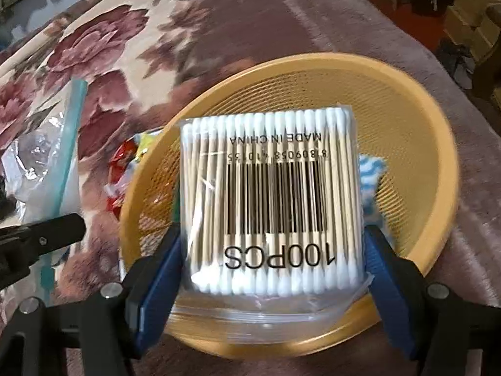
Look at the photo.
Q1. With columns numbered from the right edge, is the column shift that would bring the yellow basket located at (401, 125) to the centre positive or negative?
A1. positive

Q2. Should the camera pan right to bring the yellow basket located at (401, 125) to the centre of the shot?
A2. yes

